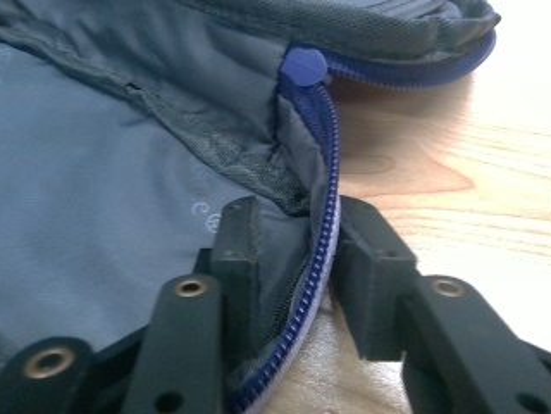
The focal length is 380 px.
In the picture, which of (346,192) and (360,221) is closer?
(360,221)

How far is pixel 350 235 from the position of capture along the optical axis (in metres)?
0.081

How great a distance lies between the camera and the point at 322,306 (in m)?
0.093

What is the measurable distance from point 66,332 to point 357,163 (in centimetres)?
10.2

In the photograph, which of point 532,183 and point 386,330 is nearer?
point 386,330

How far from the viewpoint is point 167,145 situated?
13.0 cm

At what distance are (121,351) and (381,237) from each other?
0.054 m

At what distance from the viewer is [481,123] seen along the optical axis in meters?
0.137

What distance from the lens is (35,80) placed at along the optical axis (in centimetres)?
15.9

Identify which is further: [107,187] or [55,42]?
[55,42]

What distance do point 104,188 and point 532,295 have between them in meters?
0.131

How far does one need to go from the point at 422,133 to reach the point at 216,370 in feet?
0.381

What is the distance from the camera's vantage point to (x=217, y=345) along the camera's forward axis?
2.21 inches

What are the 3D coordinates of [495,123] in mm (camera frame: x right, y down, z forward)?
(79, -30, 136)

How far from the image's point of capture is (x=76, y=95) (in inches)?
6.03

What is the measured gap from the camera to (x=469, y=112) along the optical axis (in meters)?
0.139

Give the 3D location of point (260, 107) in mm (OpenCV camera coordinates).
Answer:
(-4, -29, 109)
